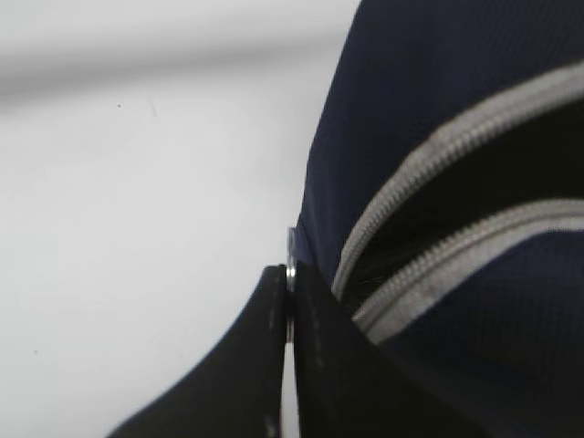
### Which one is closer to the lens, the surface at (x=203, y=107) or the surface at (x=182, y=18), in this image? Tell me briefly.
The surface at (x=203, y=107), by the look of it.

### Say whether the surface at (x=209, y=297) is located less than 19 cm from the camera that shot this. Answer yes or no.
no

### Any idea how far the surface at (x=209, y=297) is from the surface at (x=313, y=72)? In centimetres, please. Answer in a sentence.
It's about 27.4 cm.

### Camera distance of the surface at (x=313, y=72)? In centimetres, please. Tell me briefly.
Roughly 46.1 cm from the viewpoint.

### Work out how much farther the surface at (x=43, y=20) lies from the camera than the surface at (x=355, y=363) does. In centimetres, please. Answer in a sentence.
That's about 44.3 cm.

